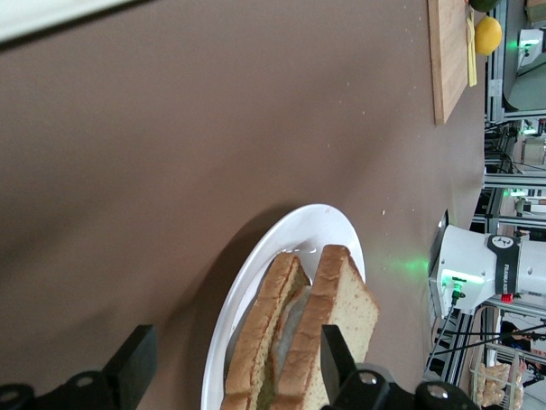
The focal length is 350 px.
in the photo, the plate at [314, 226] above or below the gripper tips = Above.
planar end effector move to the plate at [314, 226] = Right 2.2in, then up 1.3in.
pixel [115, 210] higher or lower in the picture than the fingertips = Higher.
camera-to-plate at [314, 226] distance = 11.4in.
